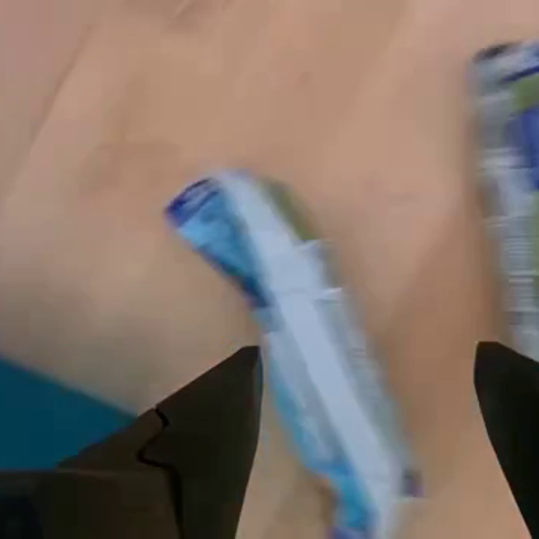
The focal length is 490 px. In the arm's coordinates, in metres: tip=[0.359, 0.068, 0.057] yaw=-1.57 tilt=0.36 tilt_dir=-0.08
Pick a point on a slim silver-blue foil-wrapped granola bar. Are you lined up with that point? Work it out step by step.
Slim silver-blue foil-wrapped granola bar: pixel (294, 339)
Spot straight below the gripper: (349, 336)
Error right in the picture ≈ -0.018 m
Error up in the picture ≈ -0.001 m
Picture right, in the arm's axes = (cos(yaw), sin(yaw)) = (cos(-1.57), sin(-1.57)) = (0.001, -1.000)
Picture up, in the arm's axes = (-sin(yaw), cos(yaw)) = (1.000, 0.001)
Move = error right × picture right + error up × picture up = -0.018 × (0.001, -1.000) + (-0.001) × (1.000, 0.001) = (-0.001, 0.018) m
Target = tip + move = (0.359, 0.068) + (-0.001, 0.018) = (0.358, 0.086) m
Length of the move = √((-0.001)² + 0.018²) = 0.018 m
Lined up (within 0.02 m)? 0.018 < 0.02, so yes
